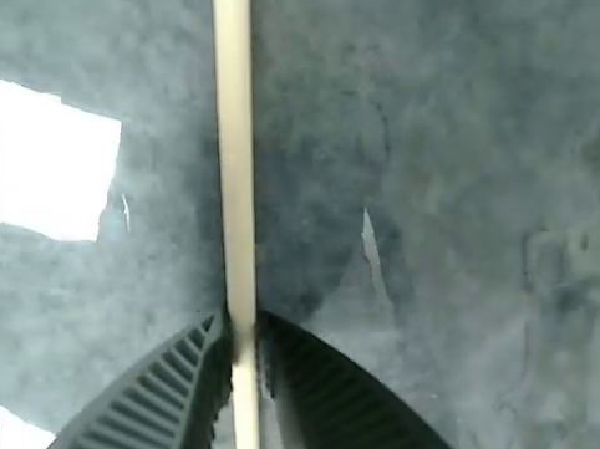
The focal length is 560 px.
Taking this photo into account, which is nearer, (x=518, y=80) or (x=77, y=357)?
(x=518, y=80)

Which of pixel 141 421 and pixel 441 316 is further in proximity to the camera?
pixel 441 316

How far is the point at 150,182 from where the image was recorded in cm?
9.9

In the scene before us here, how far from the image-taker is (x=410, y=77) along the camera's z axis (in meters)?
0.093

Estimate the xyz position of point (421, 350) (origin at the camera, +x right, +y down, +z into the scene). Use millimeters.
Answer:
(26, 27, 120)

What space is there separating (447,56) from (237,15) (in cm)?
3.4

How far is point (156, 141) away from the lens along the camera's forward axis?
0.096 meters

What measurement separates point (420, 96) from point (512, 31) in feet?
0.055

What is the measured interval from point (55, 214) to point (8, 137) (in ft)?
0.051

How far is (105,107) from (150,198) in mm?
18

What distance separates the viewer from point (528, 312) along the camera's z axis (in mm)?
116

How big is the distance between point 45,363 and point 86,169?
46 mm

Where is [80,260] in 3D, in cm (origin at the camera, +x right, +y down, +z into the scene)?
(-4.2, 0.7, 10.6)

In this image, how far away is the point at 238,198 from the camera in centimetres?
10.1

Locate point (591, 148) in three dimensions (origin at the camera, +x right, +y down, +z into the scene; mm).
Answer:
(51, -13, 101)

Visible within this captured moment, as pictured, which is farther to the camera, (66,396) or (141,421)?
(66,396)

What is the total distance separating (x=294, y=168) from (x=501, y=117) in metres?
0.036

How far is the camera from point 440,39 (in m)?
0.091

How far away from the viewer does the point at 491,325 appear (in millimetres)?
117

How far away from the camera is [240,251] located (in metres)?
0.107

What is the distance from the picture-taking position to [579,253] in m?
0.110
